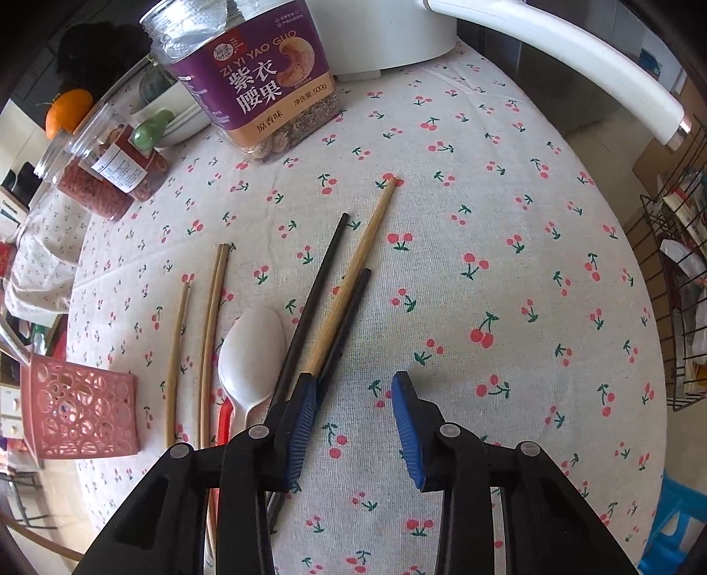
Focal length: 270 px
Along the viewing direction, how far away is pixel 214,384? 14.6 centimeters.
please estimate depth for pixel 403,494 11.0 centimeters.
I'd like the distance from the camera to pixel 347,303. 13.8 centimeters.
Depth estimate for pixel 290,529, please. 11.4 centimeters.
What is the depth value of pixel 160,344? 16.3 centimeters.
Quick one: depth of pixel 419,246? 14.2 centimeters.
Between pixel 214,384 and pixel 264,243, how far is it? 9.4 centimeters.
